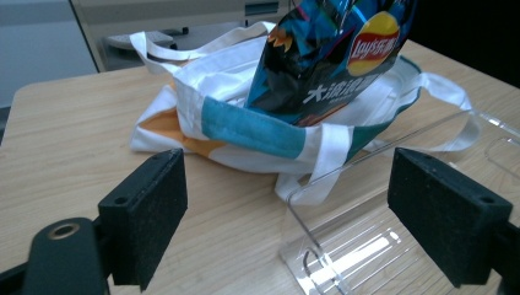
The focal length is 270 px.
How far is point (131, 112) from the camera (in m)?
0.38
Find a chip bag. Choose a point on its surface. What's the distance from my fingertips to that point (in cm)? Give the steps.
Where the fingertips would meet: at (282, 165), depth ≈ 11.4 cm
Chip bag: at (335, 43), depth ≈ 20.8 cm
Ahead = object depth − fingertip depth = 20.8 − 11.4 = 9.4 cm
Right of the fingertips ≈ 4.9 cm
Down from the fingertips ≈ -8.9 cm
Total distance = √(ahead² + right² + down²) = √(9.4² + 4.9² + (-8.9)²) = 13.8 cm
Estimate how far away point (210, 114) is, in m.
0.23
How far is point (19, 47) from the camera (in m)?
1.08
